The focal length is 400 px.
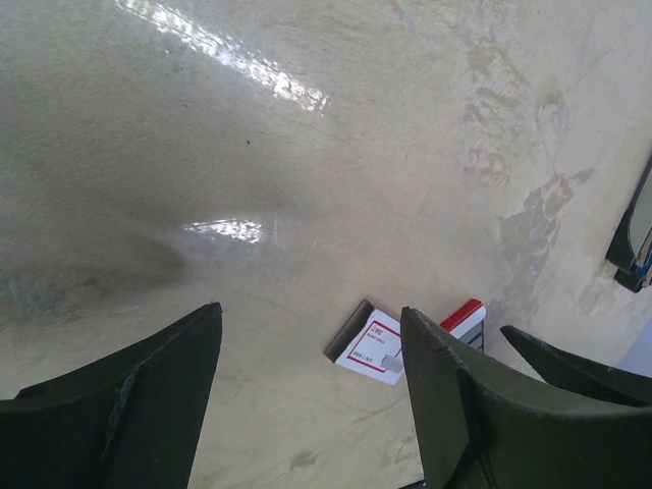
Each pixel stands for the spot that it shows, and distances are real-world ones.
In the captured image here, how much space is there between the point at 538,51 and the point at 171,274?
22.5 cm

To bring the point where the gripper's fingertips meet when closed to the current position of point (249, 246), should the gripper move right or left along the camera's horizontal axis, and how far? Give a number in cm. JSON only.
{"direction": "left", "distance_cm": 2.7}

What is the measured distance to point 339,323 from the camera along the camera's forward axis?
22.4cm

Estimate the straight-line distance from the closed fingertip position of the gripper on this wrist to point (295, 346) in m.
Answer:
0.072

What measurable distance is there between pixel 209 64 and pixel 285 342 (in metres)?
0.135

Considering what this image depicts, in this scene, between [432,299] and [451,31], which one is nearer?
[451,31]

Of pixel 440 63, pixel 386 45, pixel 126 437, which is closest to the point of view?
pixel 126 437

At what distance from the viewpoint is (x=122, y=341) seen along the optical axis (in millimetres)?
155

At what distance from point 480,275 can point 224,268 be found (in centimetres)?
19.8

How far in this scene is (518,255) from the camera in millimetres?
311

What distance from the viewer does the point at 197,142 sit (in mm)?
139

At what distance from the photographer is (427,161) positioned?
208 millimetres

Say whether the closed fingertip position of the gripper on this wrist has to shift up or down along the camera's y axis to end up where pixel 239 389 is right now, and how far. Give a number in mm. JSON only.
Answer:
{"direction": "down", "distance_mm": 48}

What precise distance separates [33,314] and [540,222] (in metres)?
0.319

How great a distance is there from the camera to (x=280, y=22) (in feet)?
0.452

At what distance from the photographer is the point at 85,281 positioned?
138 mm

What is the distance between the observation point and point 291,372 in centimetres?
22.0

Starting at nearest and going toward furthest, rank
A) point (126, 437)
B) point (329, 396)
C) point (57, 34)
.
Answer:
point (126, 437), point (57, 34), point (329, 396)

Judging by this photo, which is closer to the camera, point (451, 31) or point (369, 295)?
point (451, 31)

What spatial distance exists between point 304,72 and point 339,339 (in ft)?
0.468

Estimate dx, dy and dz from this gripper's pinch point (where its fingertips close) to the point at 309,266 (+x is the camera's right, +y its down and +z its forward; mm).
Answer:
(-3, -15, 45)

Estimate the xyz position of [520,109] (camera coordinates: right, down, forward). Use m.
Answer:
(0.111, -0.082, 0.233)

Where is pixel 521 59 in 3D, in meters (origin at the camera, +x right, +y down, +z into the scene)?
(0.103, -0.103, 0.215)

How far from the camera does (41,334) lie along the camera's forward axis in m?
0.137

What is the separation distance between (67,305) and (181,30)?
0.329ft

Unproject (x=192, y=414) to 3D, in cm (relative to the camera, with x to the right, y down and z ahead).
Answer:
(-4.1, 4.9, 11.5)

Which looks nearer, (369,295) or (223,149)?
(223,149)
